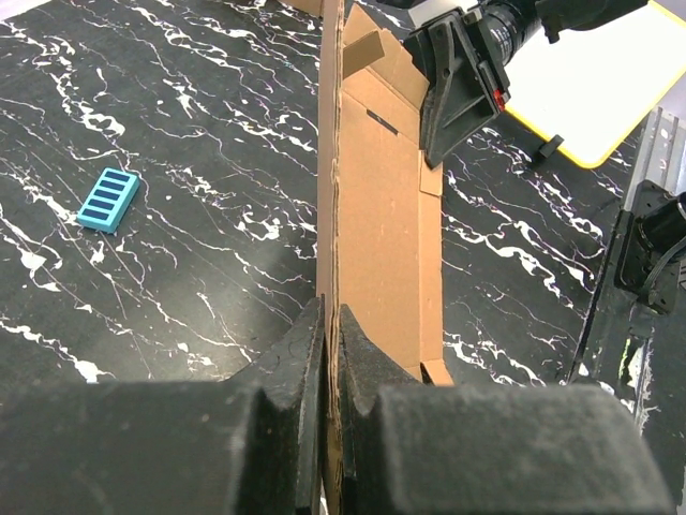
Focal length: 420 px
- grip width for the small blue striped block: 0.033 metres
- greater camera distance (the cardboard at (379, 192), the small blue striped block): the small blue striped block
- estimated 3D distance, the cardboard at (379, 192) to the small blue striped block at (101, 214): 0.240 metres
